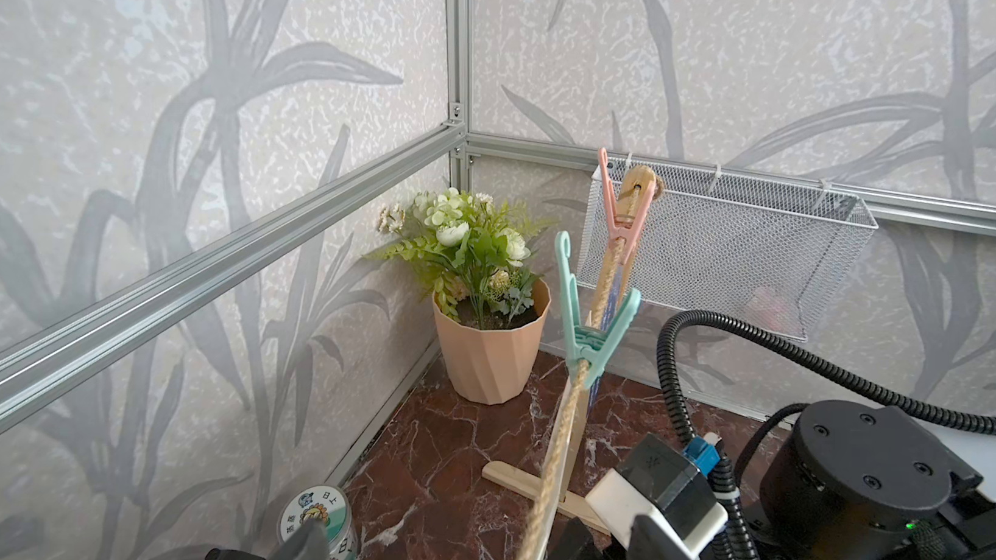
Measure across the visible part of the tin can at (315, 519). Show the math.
Actual span: about 10.5 cm
Edges: (293, 499), (356, 556)
Span in the image = sqrt((356 - 293)^2 + (556 - 499)^2) = 85 px
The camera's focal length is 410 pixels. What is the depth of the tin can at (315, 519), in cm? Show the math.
Depth = focal length * actual span / span in the image = 410 * 10.5 / 85 = 50.6 cm
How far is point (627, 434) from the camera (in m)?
0.703
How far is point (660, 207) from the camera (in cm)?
67.5
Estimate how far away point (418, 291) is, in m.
0.789
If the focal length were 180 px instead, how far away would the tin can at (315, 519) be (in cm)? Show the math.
Depth = focal length * actual span / span in the image = 180 * 10.5 / 85 = 22.2 cm
